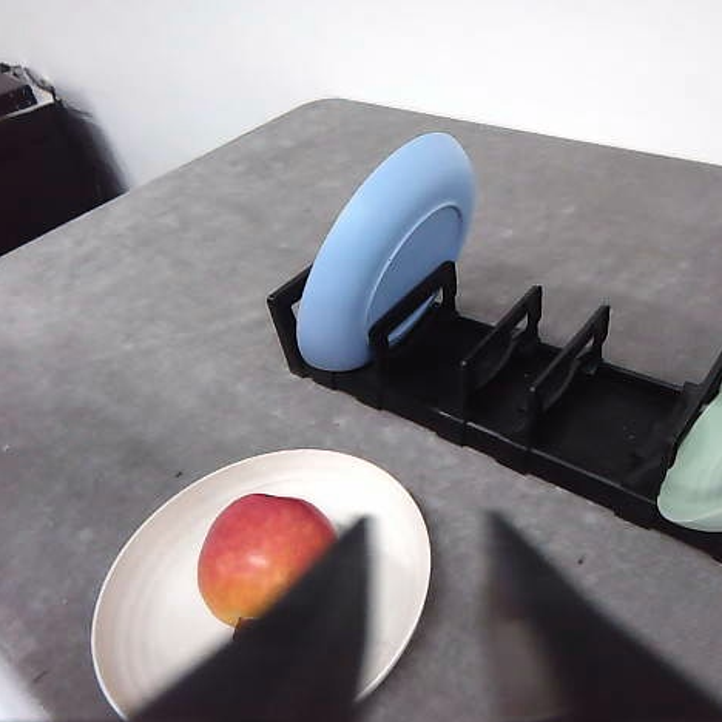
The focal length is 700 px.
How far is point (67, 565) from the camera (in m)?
0.477
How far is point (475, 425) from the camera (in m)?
0.498
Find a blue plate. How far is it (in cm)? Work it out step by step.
Position in the image: (404, 222)
Opposite edges: (299, 349), (465, 156)
Size in pixels = sqrt((465 - 299)^2 + (349 - 156)^2) = 255 px
Physical size ≈ 18.4 cm
Distance from the camera = focal length * physical size / size in pixels = 700 * 18.4 / 255 = 50.5 cm
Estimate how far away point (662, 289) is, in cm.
62.5
